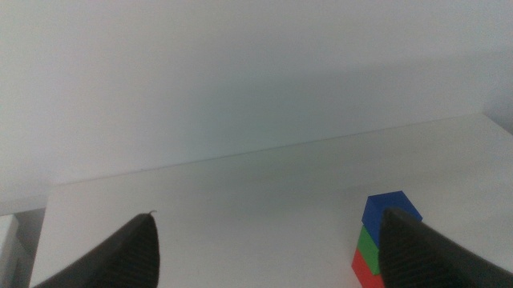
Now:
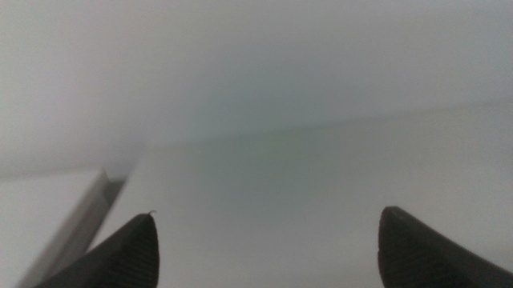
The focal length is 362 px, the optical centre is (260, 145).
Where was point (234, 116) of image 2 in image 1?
[141, 159]
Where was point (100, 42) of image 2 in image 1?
[3, 107]
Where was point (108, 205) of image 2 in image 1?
[27, 249]
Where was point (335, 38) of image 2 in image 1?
[227, 99]
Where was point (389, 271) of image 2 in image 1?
on the gripper
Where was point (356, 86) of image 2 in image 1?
[245, 132]
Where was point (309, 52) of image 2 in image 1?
[205, 110]
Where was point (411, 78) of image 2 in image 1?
[287, 125]
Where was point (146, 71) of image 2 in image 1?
[52, 129]
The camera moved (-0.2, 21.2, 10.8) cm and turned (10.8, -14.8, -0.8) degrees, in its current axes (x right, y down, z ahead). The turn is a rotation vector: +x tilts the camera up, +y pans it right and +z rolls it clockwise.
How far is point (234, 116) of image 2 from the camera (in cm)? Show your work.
Same point in image 1: (141, 159)
Lens distortion: small
With the camera's turn undone = (141, 159) rotated by (-10.8, 14.8, 0.8) degrees = (236, 226)
Shift in y = 226 - 116 = 110 px
Pixels from centre = 226 - 145 = 81 px
Depth = (focal length × move down - pixels from centre × move ahead) / shift = (362 × 21.2 - 81 × 10.8) / 110 = (7674.4 - 874.8) / 110 = 6799.6 / 110 = 61.8 cm
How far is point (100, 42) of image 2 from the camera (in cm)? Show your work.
Same point in image 1: (3, 107)
Lens distortion: small
With the camera's turn undone = (3, 107) rotated by (-10.8, 14.8, 0.8) degrees = (125, 174)
Shift in y = 174 - 42 = 132 px
Pixels from centre = 174 - 145 = 29 px
Depth = (focal length × move down - pixels from centre × move ahead) / shift = (362 × 21.2 - 29 × 10.8) / 132 = (7674.4 - 313.2) / 132 = 7361.2 / 132 = 55.8 cm
